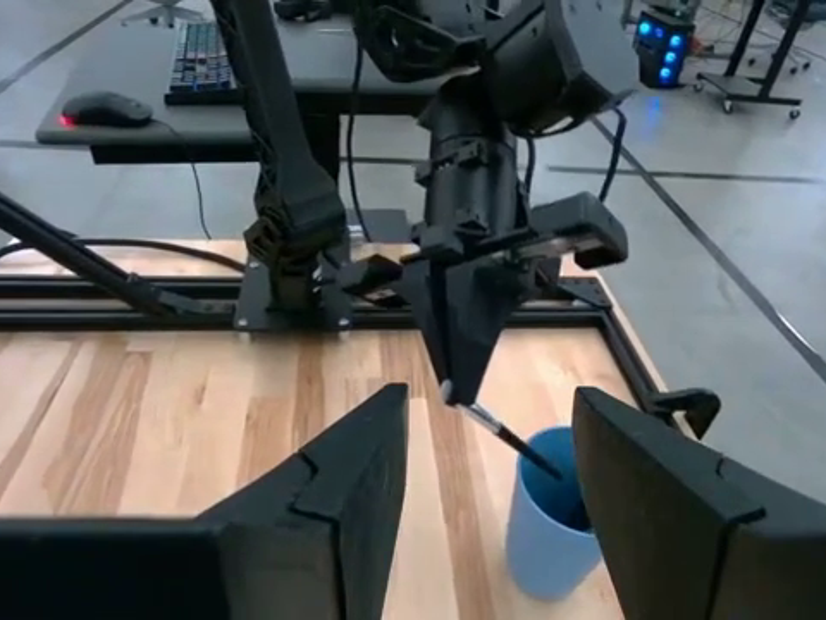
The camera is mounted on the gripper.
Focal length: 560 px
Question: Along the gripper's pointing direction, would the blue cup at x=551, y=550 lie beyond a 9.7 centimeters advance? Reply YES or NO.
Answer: YES

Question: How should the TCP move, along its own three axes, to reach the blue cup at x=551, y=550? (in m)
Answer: 0.062 meters to the right, 0.220 meters down, 0.194 meters forward

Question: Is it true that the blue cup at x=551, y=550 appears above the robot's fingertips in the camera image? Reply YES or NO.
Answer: NO

